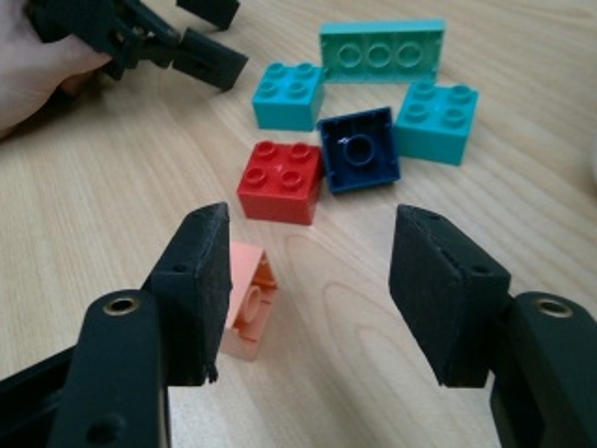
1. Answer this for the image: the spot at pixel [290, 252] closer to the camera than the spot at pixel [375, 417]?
no
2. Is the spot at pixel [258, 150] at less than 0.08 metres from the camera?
no
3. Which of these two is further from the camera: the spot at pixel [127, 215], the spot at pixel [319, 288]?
spot at pixel [127, 215]
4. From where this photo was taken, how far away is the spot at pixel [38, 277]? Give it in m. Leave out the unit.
0.187
